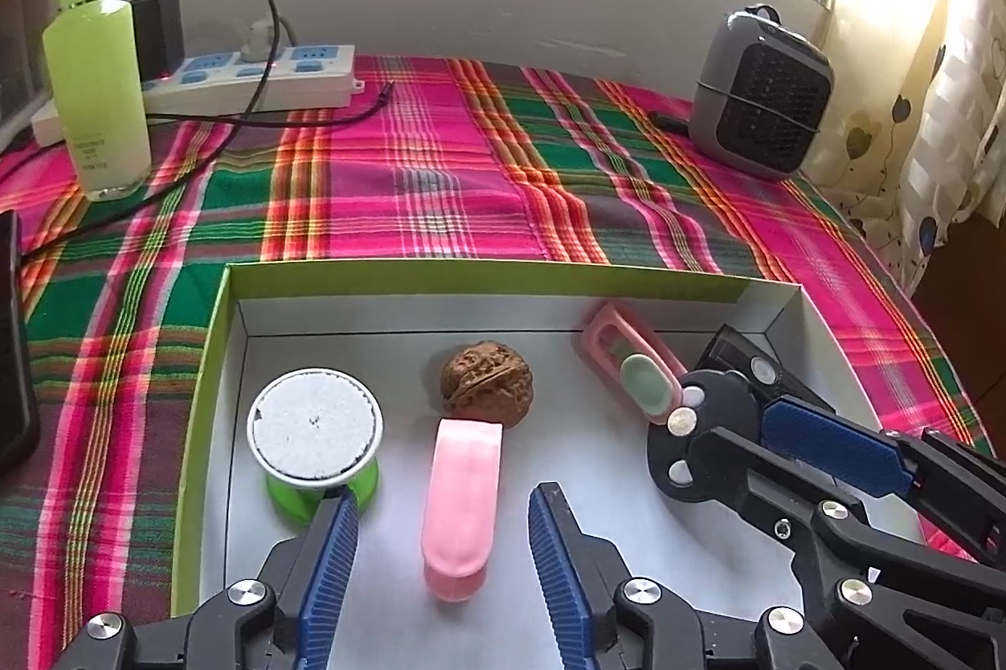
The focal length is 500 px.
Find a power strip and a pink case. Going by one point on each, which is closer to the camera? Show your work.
Power strip: at (310, 76), depth ≈ 27.3 cm
Pink case: at (457, 533), depth ≈ 11.5 cm
Compare the depths: 11.5 < 27.3
Closer to the camera: pink case
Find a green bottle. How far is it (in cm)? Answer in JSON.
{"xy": [91, 59], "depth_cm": 15.6}
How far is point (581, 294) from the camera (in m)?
0.174
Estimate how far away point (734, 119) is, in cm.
29.6
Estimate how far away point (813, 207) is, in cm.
33.4
